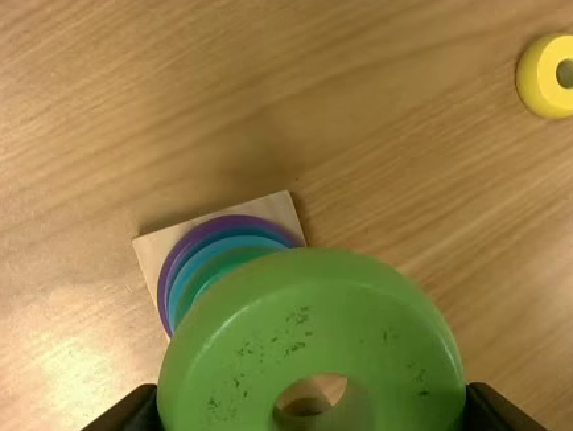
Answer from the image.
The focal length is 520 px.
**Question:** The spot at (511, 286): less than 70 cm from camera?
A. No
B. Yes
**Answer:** B. Yes

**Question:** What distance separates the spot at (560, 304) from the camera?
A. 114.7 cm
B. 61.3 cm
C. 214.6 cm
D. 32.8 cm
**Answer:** D. 32.8 cm

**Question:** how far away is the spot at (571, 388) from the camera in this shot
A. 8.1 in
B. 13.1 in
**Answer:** B. 13.1 in

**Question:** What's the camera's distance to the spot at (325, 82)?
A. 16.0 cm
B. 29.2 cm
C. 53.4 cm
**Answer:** B. 29.2 cm

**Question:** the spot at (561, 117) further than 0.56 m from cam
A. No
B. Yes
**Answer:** A. No

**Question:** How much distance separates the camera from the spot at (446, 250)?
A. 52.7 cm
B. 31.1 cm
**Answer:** B. 31.1 cm

